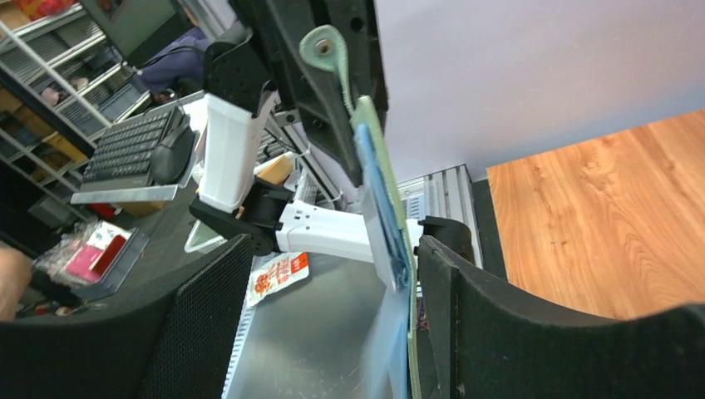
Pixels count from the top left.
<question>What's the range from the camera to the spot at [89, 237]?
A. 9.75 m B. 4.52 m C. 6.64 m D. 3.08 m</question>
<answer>D.</answer>
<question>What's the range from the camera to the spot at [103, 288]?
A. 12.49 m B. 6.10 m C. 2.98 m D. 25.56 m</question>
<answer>C.</answer>
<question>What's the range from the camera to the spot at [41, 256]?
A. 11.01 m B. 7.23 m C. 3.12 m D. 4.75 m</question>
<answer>C.</answer>
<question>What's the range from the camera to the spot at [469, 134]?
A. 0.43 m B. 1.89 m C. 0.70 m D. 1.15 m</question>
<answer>C.</answer>
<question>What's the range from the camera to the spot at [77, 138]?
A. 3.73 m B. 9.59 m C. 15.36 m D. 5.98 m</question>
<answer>A.</answer>
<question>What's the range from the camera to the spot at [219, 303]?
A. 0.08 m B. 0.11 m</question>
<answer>B.</answer>
